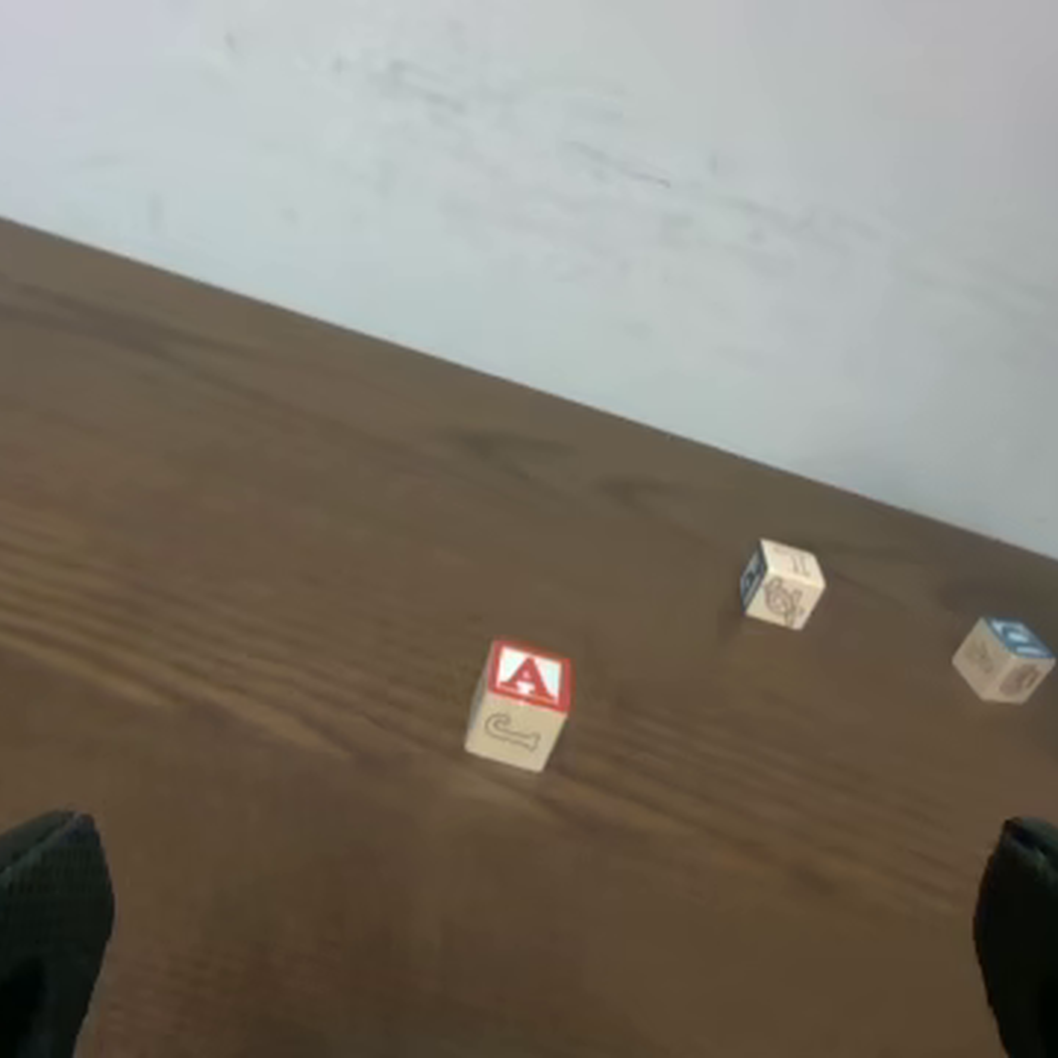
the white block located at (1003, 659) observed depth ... 464 millimeters
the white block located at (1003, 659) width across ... 41 millimeters
